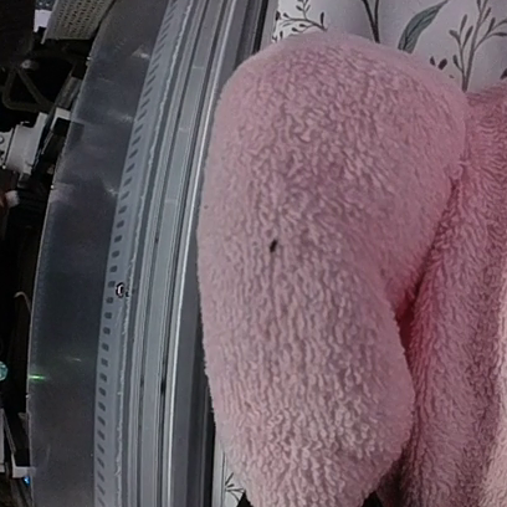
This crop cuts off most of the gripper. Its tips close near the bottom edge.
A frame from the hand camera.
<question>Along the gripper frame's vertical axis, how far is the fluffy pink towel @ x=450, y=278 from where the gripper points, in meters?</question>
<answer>up: 0.052</answer>
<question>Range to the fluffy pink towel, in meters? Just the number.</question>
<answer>0.083</answer>
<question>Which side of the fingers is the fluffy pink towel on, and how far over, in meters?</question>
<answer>right: 0.028</answer>
